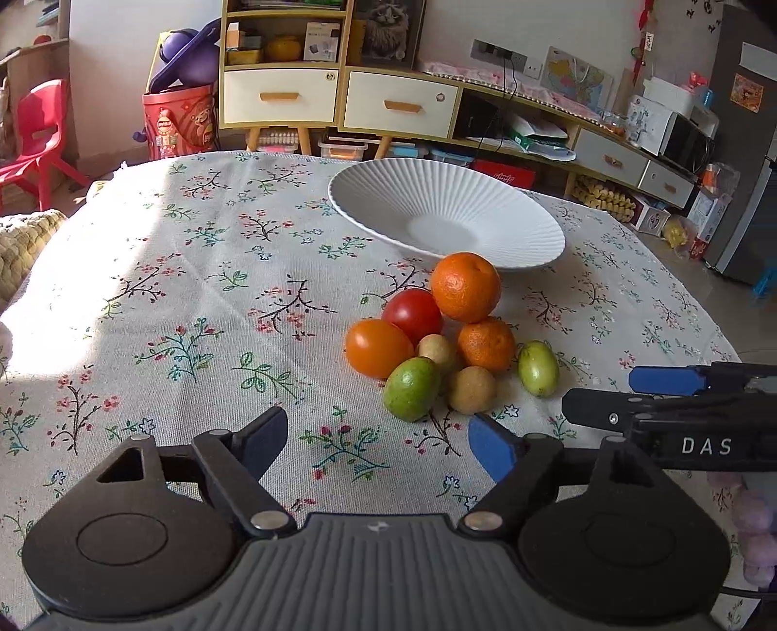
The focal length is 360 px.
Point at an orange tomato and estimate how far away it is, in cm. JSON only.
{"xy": [378, 347], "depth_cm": 18.9}
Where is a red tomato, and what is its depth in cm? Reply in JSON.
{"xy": [412, 316], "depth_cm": 20.6}
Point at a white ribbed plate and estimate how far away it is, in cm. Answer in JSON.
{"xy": [446, 221], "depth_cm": 34.0}
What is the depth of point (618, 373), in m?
0.23
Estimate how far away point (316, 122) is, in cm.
101.2
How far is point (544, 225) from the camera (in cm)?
30.4
